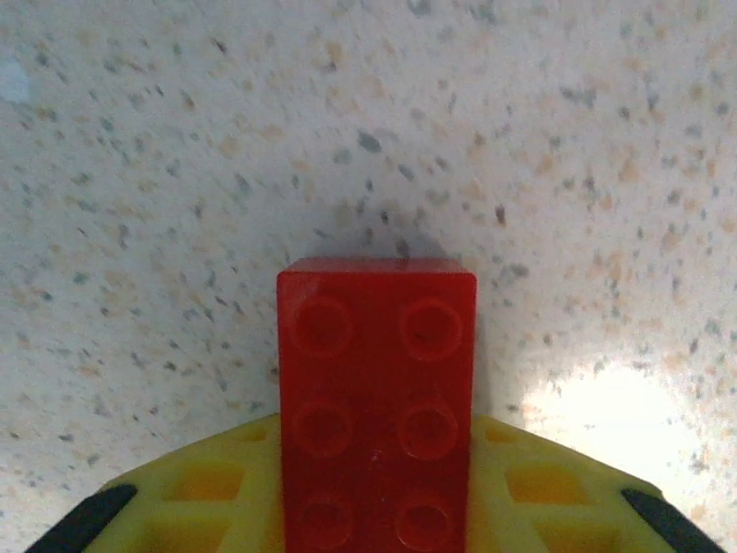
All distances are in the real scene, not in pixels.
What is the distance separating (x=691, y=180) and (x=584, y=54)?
0.104 ft

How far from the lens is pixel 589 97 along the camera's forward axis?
0.274 feet

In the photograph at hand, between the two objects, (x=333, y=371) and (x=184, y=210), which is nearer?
(x=333, y=371)

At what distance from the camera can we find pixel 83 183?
91mm

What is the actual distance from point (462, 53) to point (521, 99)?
0.55 inches

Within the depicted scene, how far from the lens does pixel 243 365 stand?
0.313 ft

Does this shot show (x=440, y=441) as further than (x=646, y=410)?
No

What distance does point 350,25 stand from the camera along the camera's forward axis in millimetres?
84

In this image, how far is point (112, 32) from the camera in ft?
0.283

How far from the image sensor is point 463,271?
0.071m

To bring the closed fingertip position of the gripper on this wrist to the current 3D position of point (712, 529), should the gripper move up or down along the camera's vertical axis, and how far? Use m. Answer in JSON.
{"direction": "down", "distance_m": 0.020}

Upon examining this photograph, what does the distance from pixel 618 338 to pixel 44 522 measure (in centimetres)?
13.5

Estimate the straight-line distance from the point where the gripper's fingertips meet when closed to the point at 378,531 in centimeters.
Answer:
2.1

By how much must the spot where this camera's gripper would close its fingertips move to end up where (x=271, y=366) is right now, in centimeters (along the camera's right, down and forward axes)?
(-2.2, -1.5, 0.2)

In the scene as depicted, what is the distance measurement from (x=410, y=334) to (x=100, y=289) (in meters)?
0.069

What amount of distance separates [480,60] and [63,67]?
3.20 inches

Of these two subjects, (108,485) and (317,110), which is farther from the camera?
(317,110)

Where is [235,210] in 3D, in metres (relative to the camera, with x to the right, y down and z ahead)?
(-0.027, -0.013, 0.090)

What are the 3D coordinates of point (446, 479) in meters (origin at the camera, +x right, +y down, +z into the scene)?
(0.011, 0.029, 0.064)

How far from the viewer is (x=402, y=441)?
6.9 centimetres

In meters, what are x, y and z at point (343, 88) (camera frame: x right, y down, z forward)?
(-0.005, -0.036, 0.086)

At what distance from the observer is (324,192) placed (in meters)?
0.089

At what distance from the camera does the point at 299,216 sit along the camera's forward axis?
9.0 cm

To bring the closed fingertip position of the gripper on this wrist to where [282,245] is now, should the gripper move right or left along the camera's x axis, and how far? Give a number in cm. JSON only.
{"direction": "left", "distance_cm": 1.9}

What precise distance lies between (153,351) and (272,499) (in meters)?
0.051
